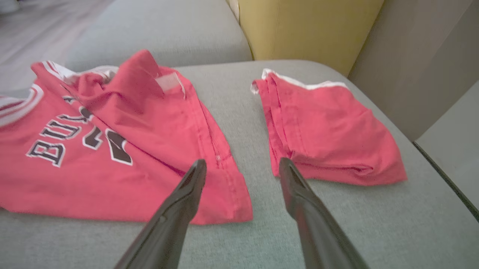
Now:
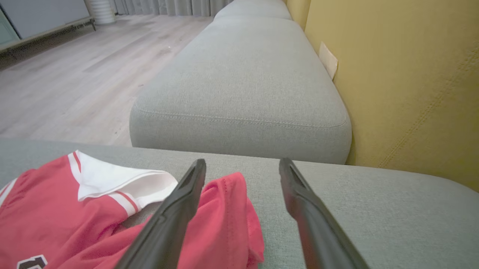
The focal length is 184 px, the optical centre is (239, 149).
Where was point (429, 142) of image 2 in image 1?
[287, 39]
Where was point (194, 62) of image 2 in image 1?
[112, 19]
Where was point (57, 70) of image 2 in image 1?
out of view
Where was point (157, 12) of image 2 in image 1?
out of view
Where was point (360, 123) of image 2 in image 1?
[253, 43]
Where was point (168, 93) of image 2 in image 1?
[93, 43]
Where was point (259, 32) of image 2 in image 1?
out of view
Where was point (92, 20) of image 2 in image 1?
out of view
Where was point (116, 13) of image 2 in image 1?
[21, 1]
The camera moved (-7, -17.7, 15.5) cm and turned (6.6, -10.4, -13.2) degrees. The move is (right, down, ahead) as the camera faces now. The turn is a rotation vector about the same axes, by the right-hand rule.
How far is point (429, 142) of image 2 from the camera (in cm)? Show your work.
In image 1: (287, 39)
Lens distortion: too large to triangulate
Estimated depth ≈ 31.9 cm
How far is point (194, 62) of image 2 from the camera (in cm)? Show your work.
In image 1: (112, 19)
Lens distortion: too large to triangulate
Estimated depth ≈ 55.5 cm
